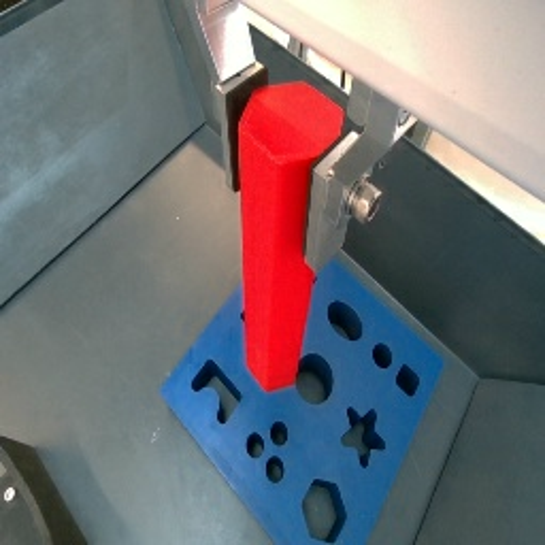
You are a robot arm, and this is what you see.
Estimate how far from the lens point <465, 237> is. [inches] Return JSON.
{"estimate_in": 14.3}
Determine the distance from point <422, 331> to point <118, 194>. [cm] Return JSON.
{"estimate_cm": 46.7}
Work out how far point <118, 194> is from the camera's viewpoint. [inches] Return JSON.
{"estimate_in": 20.0}
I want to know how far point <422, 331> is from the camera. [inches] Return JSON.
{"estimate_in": 17.6}
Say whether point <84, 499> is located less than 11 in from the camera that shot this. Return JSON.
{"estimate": false}
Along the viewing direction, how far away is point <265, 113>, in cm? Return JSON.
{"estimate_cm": 12.8}
